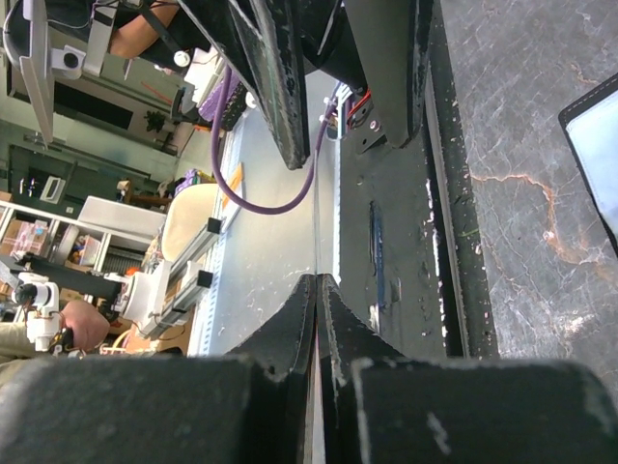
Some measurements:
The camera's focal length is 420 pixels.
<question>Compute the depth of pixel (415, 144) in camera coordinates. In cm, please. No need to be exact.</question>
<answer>Approximately 35 cm</answer>
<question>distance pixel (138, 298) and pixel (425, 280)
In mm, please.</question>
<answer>Approximately 810 mm</answer>
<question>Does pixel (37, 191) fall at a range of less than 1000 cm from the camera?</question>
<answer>Yes</answer>
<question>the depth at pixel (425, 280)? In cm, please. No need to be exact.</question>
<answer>Approximately 29 cm</answer>
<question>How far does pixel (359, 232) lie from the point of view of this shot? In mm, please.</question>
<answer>Approximately 377 mm</answer>
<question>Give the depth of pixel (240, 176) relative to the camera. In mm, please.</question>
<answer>Approximately 758 mm</answer>
